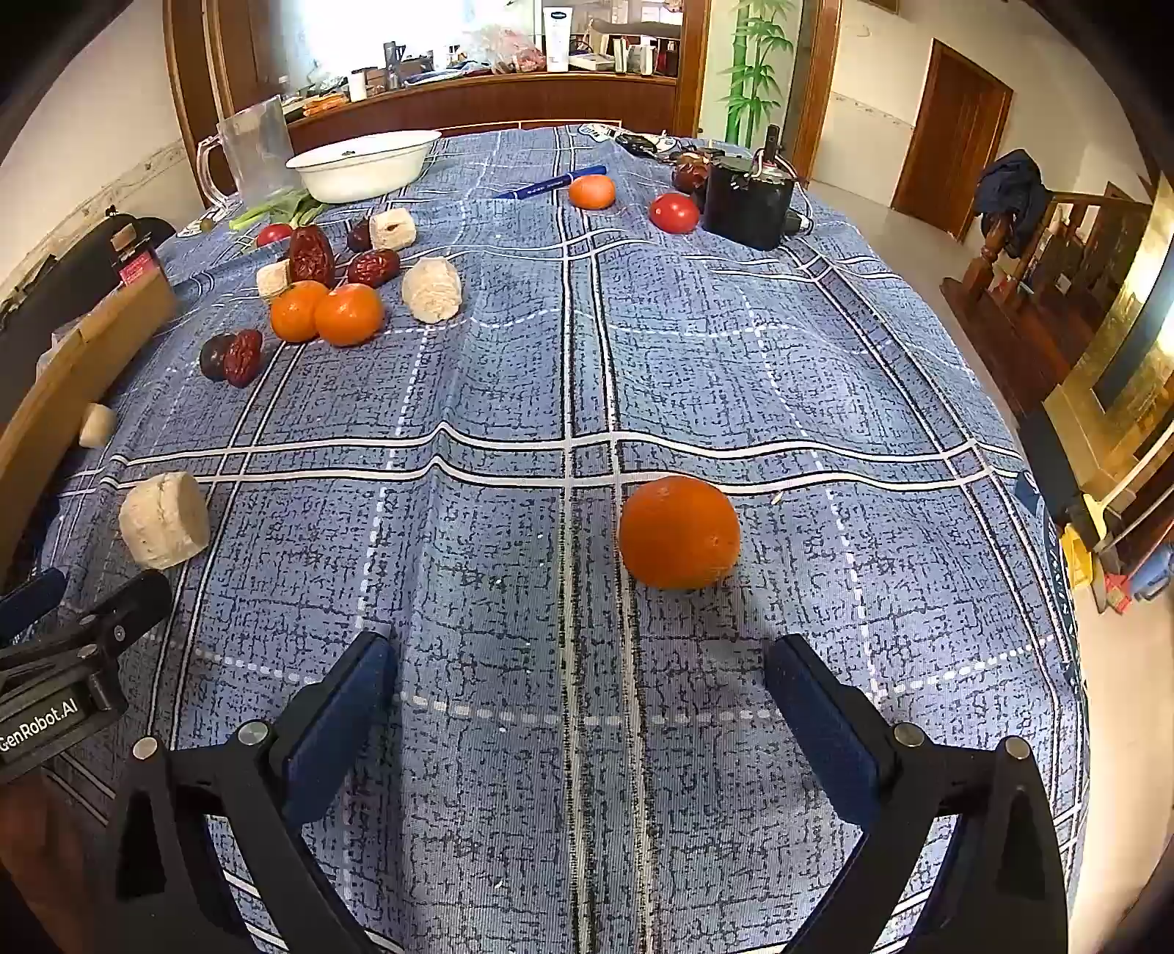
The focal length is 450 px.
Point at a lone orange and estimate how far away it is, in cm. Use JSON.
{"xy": [679, 533], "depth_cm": 10.2}
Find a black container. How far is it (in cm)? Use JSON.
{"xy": [749, 199], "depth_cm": 21.5}
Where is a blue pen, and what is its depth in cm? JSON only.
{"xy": [544, 188], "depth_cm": 29.3}
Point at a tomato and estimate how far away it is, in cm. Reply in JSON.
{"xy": [673, 213], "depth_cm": 23.6}
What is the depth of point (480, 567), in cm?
12.6
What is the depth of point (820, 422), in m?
0.155
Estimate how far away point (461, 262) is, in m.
0.220
